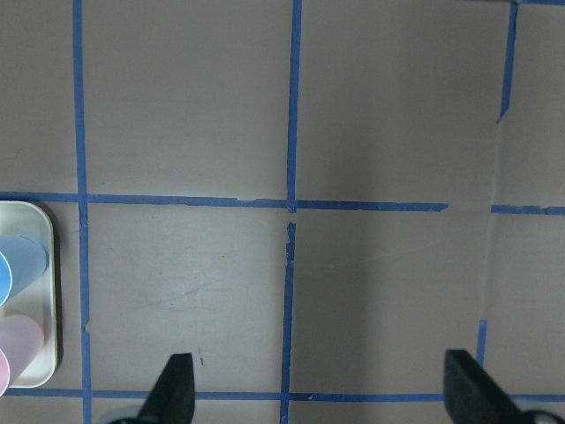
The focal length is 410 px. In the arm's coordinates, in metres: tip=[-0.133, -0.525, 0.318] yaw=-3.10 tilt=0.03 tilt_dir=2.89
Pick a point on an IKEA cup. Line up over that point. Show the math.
IKEA cup: at (22, 253)
Spot straight below the gripper: (288, 231)
Offset right in the image: about -0.274 m
Offset up in the image: about -0.012 m
Image right, in the arm's axes = (cos(yaw), sin(yaw)) = (cos(-3.10), sin(-3.10)) = (-0.999, -0.042)
Image up, in the arm's axes = (-sin(yaw), cos(yaw)) = (0.042, -0.999)
Move = offset right * image right + offset up * image up = -0.274 * (-0.999, -0.042) + (-0.012) * (0.042, -0.999) = (0.273, 0.023) m
Goal = tip + move = (-0.133, -0.525) + (0.273, 0.023) = (0.140, -0.502) m
Distance to move = sqrt(0.273^2 + 0.023^2) = 0.274 m
Lined up already (within 0.02 m)? 0.274 >= 0.02, so no
